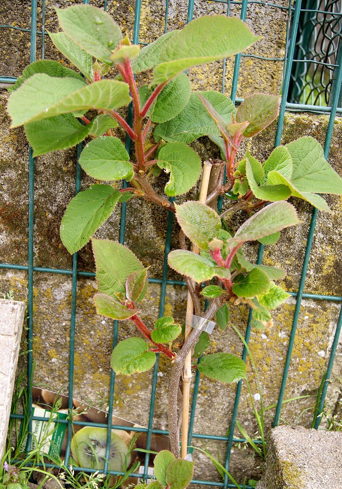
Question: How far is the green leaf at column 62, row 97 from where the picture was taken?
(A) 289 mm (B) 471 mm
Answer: B

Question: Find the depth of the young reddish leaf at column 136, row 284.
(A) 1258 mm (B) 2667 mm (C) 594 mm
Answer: C

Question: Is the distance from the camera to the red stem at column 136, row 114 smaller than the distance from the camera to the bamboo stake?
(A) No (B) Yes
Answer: B

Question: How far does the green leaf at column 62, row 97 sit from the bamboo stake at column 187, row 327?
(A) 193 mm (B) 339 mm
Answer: B

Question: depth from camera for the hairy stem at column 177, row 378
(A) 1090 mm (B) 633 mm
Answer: B

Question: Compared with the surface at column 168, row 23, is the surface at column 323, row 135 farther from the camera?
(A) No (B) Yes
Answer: A

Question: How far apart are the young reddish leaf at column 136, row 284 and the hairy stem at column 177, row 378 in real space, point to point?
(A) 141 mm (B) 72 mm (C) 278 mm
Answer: A

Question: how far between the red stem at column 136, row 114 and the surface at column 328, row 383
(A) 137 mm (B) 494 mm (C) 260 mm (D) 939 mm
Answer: B

